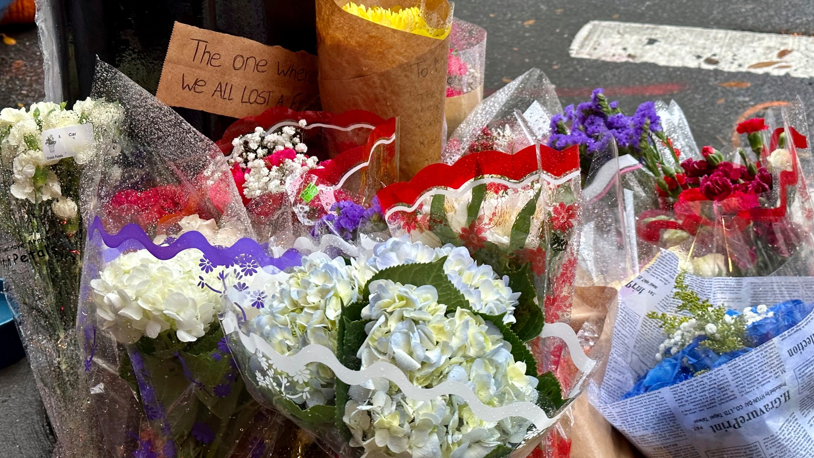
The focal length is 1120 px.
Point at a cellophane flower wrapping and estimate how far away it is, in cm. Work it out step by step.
Location: (322, 174)
Edge pixels: (236, 183), (397, 146)
Span in the image = √((397 - 236)² + (183 - 146)²) = 165 px
Actual span ≈ 19.0 cm
Distance from the camera = focal length × actual span / span in the image = 1120 × 19.0 / 165 = 129.0 cm
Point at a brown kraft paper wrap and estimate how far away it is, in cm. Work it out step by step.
Location: (461, 107)
Edge pixels: (447, 131), (483, 85)
Span in the image = √((483 - 447)² + (131 - 85)²) = 58 px
Actual span ≈ 8.9 cm
Distance from the camera = focal length × actual span / span in the image = 1120 × 8.9 / 58 = 171.9 cm
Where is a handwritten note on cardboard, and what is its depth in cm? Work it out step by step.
Location: (233, 74)
Edge pixels: (164, 66), (316, 84)
Span in the image = √((316 - 164)² + (84 - 66)²) = 153 px
Actual span ≈ 19.0 cm
Distance from the camera = focal length × actual span / span in the image = 1120 × 19.0 / 153 = 139.1 cm
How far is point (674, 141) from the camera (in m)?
1.77
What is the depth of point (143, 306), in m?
1.02
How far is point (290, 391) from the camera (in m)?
0.99
